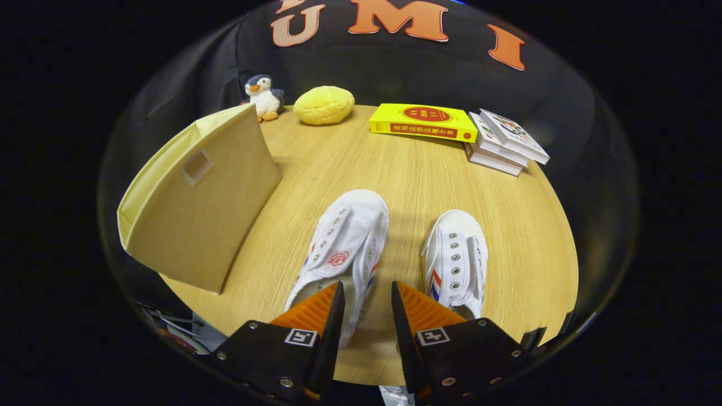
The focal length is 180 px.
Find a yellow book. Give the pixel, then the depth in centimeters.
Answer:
(422, 122), 36.7 centimeters

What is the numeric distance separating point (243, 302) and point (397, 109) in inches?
23.34

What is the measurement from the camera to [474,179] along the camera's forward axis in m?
0.330

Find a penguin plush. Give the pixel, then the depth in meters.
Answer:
(264,97), 0.439 meters

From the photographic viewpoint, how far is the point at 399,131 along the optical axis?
0.398 m

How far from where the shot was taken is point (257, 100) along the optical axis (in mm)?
432

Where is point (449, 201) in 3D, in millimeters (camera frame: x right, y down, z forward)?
(140, -18, 294)

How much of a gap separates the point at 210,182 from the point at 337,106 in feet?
1.230

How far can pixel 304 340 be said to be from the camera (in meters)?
0.062

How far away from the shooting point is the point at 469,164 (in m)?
0.360

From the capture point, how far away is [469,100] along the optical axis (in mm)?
479

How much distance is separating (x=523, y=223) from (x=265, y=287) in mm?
450

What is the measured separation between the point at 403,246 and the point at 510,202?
25.3cm

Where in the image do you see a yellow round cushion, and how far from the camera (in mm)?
[324, 105], 386 mm

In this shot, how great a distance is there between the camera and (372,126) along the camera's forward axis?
40.8 cm

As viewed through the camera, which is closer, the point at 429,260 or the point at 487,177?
the point at 429,260

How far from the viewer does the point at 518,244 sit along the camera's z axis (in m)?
0.234

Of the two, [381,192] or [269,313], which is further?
[381,192]

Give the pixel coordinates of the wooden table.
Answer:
[417,186]

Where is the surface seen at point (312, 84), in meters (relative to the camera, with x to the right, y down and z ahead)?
(-0.241, -0.634, 0.603)

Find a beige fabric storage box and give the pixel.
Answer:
[197, 203]

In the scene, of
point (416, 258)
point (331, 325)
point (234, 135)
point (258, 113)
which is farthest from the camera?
point (258, 113)
